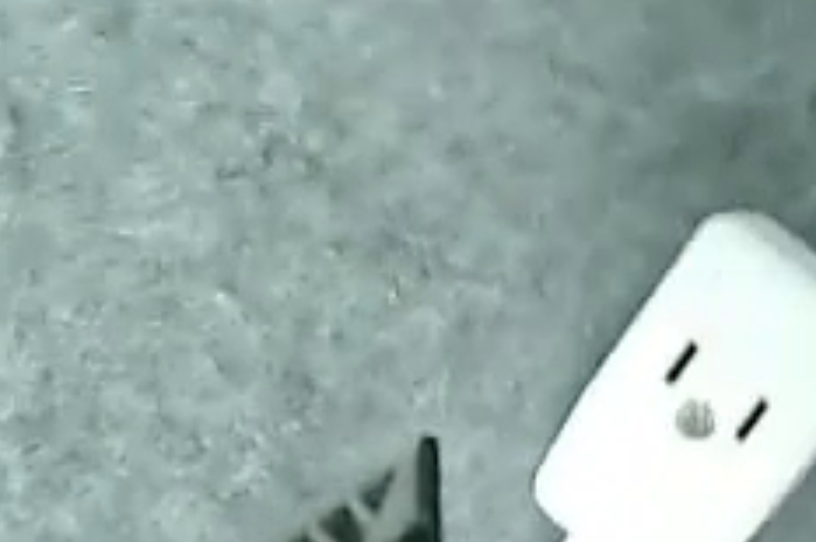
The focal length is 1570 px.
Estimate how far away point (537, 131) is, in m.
0.247
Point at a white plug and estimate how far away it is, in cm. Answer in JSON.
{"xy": [754, 351], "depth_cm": 21.0}
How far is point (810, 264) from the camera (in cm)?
21.4
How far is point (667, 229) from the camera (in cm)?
24.0
